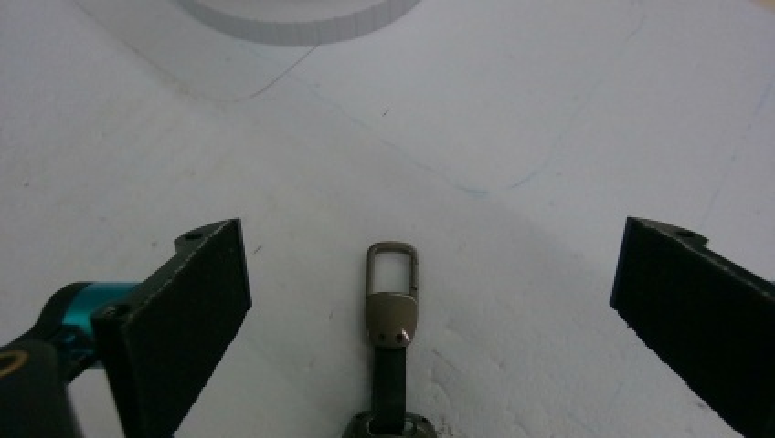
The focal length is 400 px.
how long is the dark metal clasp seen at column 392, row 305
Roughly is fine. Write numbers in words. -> Four centimetres
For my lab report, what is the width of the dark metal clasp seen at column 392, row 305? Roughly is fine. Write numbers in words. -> Two centimetres
